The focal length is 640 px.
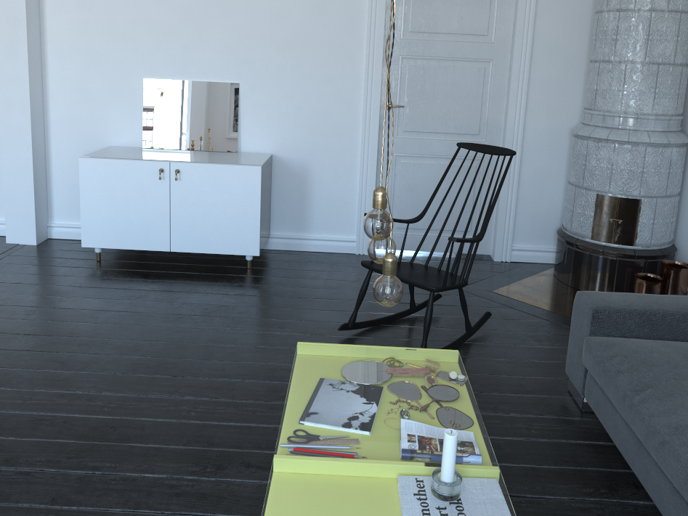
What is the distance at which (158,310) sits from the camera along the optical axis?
12.1 ft

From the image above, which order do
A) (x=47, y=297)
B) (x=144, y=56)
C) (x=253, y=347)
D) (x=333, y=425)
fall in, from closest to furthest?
(x=253, y=347) < (x=47, y=297) < (x=144, y=56) < (x=333, y=425)

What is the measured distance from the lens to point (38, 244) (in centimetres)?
474

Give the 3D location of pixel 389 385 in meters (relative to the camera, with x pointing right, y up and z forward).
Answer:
(0.72, -2.02, 10.51)

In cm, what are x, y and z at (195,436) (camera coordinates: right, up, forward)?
(-57, -68, 255)

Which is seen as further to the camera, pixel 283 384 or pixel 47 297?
pixel 47 297

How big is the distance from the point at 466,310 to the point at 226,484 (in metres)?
1.62

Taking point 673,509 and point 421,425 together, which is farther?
point 421,425

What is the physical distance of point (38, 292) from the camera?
3.86m

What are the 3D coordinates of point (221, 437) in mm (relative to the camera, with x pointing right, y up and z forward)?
(-468, -681, 2552)

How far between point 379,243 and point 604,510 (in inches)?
52.6

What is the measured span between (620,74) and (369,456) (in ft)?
25.4

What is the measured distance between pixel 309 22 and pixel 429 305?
2358 millimetres

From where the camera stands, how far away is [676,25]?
375cm

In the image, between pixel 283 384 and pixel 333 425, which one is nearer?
pixel 283 384

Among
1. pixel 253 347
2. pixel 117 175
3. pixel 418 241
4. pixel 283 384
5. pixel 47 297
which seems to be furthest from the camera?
pixel 418 241

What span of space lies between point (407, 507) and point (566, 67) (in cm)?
789

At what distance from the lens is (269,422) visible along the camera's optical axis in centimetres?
266

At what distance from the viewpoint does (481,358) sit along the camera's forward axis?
3.29 meters

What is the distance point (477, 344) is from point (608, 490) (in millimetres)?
1173

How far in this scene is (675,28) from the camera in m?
3.75

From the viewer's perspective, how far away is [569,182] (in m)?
4.36

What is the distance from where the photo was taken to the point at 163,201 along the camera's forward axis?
4221mm
